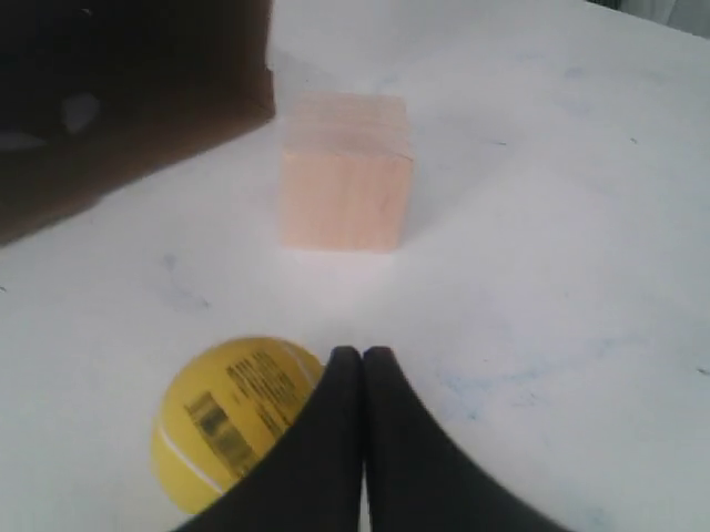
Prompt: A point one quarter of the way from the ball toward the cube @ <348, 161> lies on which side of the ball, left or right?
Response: right

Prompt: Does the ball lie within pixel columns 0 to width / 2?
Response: yes

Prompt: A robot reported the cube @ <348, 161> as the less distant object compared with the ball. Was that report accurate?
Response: no

